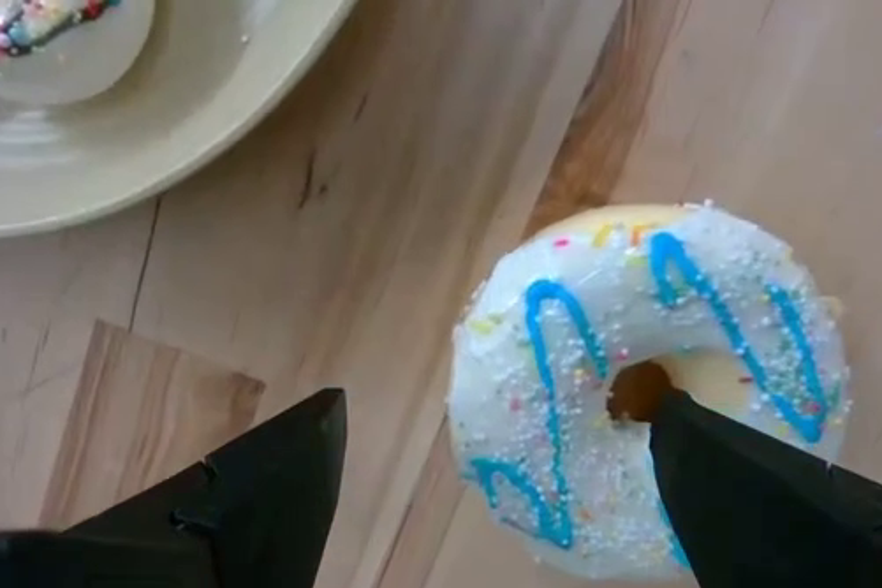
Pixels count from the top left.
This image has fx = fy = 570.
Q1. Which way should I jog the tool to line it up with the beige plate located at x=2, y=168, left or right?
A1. From what I can see, left.

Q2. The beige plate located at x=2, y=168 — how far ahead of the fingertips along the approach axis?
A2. 22 millimetres forward.

